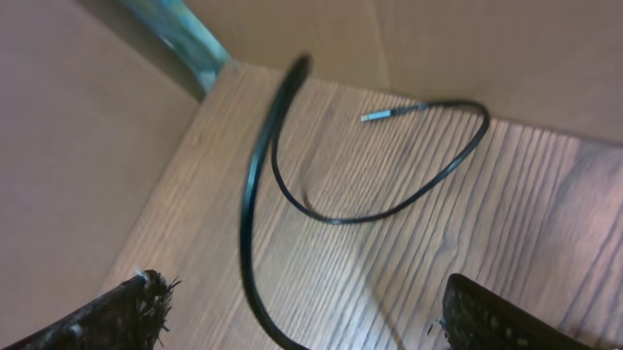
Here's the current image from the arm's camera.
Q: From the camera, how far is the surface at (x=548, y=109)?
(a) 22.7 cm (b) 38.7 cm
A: a
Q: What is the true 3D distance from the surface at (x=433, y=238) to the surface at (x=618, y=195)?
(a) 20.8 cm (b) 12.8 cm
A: b
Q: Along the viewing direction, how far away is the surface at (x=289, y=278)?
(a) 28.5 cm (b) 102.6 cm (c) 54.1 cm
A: a
